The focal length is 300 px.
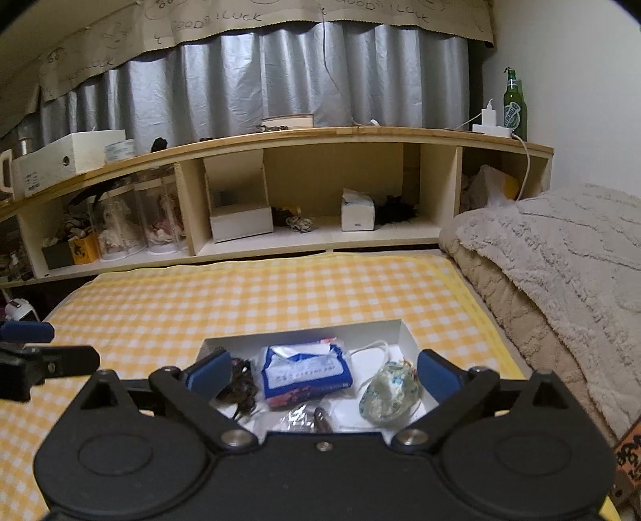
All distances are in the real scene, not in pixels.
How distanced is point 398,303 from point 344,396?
241 millimetres

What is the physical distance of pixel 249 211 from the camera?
2.551 ft

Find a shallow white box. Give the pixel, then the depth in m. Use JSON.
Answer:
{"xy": [408, 334], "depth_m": 0.428}

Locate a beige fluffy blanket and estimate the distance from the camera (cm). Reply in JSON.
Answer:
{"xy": [561, 261], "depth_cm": 36.0}

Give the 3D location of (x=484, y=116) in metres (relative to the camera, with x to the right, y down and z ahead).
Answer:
(0.441, -0.456, 0.663)

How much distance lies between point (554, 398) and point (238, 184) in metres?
0.874

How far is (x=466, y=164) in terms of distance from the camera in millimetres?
868

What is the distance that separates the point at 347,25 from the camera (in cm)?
70.8

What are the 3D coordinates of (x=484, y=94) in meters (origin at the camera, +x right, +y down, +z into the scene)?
(0.627, -0.734, 0.905)

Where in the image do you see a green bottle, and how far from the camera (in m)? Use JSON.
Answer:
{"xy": [515, 104], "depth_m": 0.686}

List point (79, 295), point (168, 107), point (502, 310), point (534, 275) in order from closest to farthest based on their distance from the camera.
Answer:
point (534, 275) < point (502, 310) < point (79, 295) < point (168, 107)

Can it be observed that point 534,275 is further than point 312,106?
No

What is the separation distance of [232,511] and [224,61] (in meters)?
1.057

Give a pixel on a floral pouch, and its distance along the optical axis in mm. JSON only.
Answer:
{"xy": [389, 395], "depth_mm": 324}

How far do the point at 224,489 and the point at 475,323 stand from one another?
0.540 metres

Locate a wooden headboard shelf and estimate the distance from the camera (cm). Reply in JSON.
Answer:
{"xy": [321, 237], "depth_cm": 77.6}

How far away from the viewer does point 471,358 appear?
16.85 inches

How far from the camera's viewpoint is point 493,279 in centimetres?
50.7

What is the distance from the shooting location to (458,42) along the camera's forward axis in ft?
2.395

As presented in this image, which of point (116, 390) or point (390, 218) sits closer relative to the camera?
point (116, 390)

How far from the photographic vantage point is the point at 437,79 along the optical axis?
81.3 cm

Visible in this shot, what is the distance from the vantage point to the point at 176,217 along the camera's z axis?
2.371ft
